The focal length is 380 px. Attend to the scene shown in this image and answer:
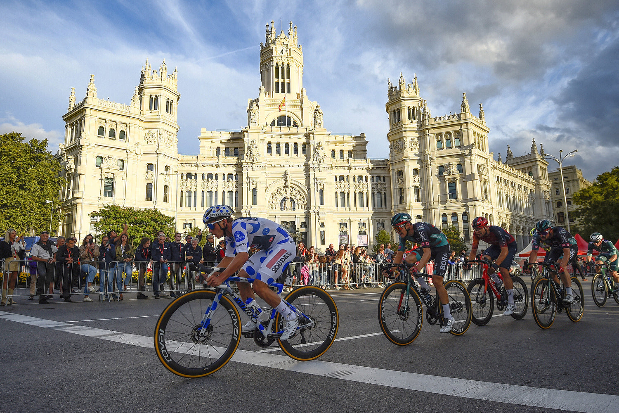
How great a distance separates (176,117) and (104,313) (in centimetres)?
5548

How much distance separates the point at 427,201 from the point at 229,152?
34.8 meters

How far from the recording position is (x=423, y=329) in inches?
258

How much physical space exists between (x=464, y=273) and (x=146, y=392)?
14870mm

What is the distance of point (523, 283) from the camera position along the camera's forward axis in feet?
24.1

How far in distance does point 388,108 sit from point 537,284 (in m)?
63.8

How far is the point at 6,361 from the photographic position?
14.0ft

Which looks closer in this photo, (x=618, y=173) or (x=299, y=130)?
(x=618, y=173)

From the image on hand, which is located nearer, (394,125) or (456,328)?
(456,328)

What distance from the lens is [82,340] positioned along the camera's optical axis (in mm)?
5410

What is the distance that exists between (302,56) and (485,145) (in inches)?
1519

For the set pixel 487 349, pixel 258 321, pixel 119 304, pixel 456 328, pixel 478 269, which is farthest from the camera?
pixel 119 304

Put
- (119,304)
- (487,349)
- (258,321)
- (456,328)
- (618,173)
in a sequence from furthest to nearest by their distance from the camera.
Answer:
(618,173) → (119,304) → (456,328) → (487,349) → (258,321)

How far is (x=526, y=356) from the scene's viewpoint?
4.49m

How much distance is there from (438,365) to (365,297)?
889cm

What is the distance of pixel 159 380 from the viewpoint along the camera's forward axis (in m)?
3.53

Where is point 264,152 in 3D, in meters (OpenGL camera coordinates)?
(-7.37, 8.85, -61.75)

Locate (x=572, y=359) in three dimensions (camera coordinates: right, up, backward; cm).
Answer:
(301, -175, -433)

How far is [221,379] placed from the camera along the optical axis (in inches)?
141

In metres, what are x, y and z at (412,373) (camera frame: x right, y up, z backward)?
(1.02, -1.65, -3.75)

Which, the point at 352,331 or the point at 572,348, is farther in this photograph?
the point at 352,331

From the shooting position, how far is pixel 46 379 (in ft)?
11.7

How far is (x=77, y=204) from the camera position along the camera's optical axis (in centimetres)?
4931
